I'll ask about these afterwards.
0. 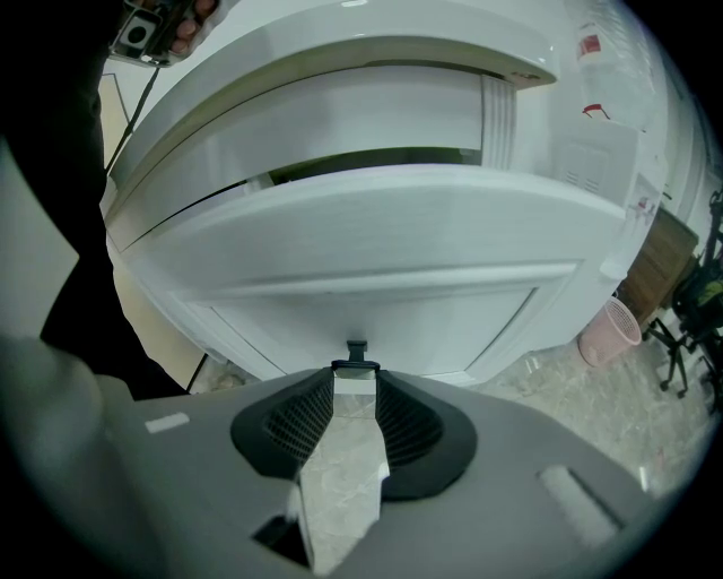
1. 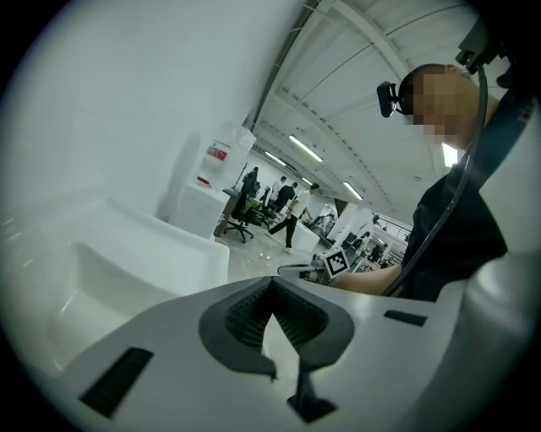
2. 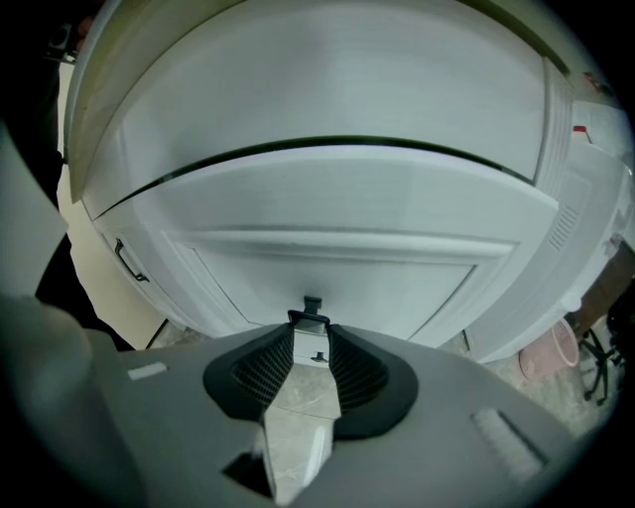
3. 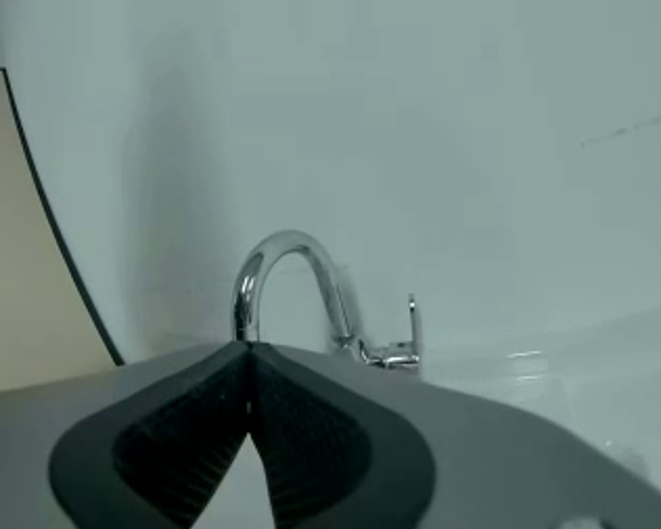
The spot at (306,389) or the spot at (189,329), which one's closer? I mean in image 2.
spot at (306,389)
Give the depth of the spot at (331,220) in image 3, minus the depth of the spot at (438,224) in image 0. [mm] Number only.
332
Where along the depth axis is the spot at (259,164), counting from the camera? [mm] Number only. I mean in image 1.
4908
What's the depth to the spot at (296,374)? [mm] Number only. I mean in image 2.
493
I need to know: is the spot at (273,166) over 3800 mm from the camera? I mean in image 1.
Yep
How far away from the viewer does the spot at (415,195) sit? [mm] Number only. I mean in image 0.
71
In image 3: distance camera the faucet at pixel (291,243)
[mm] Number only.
317
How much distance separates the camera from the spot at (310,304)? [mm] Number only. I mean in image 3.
475
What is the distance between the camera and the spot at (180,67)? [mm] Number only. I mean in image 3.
388
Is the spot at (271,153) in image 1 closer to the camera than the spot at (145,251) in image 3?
Nope
